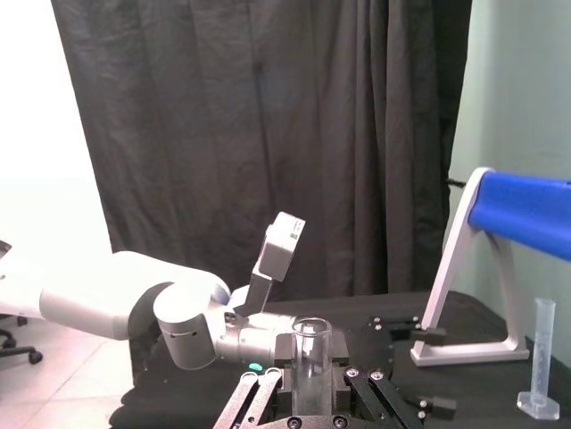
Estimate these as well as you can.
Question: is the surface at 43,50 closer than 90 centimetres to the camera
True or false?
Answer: false

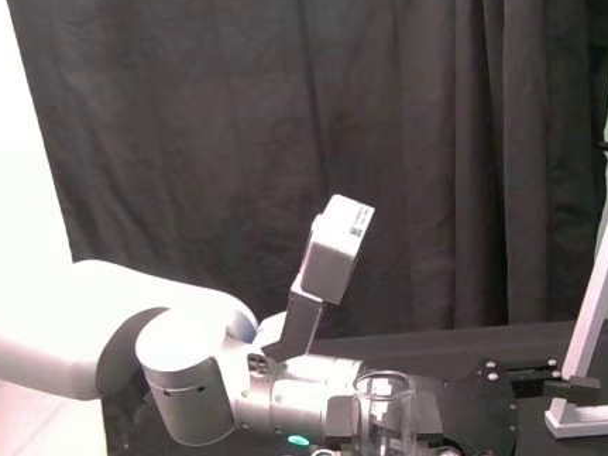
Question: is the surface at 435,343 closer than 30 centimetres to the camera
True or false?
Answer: false

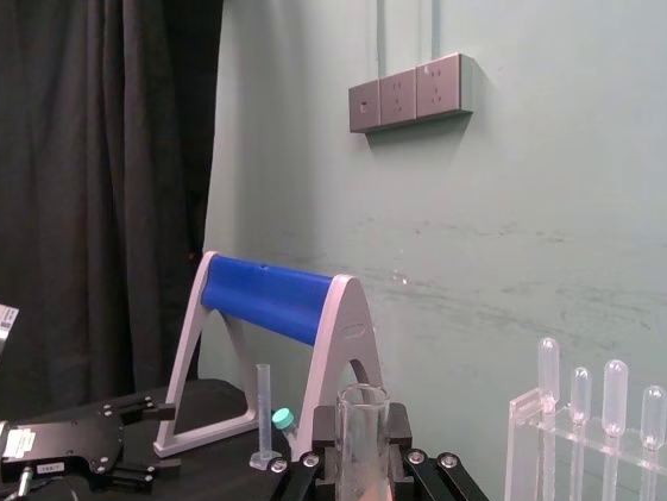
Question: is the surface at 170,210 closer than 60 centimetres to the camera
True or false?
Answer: false

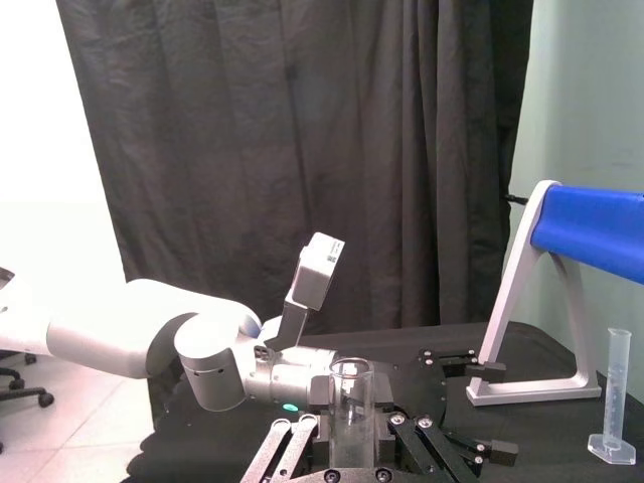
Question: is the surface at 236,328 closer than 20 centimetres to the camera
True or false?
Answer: false

